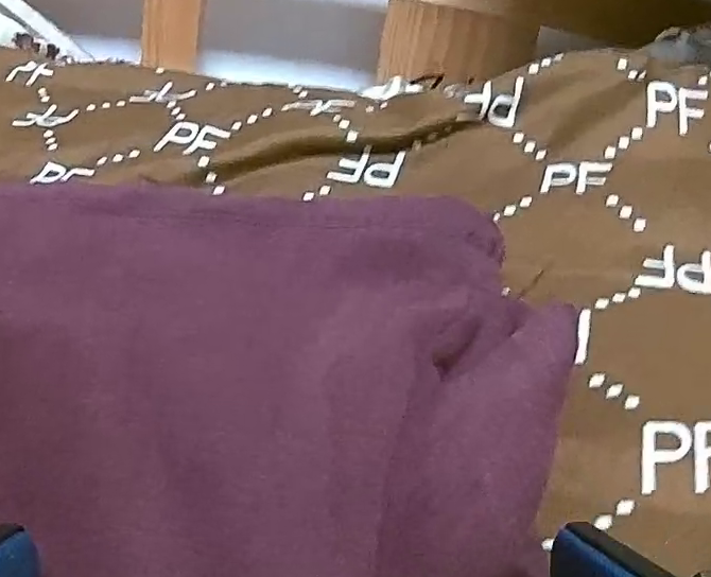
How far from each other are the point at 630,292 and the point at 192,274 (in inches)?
6.79

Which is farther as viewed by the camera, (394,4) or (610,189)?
(394,4)

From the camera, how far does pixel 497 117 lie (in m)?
0.40

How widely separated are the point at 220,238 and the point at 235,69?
1.138 feet

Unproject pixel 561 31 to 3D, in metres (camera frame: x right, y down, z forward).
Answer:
(0.161, -0.199, 0.579)

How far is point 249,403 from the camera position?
24.1cm

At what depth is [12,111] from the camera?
1.437ft

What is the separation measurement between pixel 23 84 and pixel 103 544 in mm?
368

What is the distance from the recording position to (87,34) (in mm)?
614

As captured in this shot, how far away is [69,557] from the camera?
18.4cm

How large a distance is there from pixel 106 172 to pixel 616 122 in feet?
0.83

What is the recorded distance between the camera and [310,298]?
11.27 inches

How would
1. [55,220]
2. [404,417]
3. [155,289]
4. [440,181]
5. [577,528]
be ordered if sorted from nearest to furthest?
[577,528] → [404,417] → [155,289] → [55,220] → [440,181]

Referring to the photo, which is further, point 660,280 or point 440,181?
point 440,181

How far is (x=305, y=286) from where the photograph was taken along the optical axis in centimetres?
29.3

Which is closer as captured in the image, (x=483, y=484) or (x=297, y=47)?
(x=483, y=484)

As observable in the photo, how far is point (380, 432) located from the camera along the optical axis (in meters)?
0.22

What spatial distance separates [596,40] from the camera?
579mm

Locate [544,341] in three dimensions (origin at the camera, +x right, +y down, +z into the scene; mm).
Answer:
(61, 16, 249)

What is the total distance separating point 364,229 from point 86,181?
0.15 m

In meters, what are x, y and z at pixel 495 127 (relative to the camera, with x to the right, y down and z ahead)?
(0.071, -0.082, 0.396)

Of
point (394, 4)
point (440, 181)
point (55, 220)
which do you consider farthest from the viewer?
point (394, 4)

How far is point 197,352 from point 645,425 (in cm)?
15.0
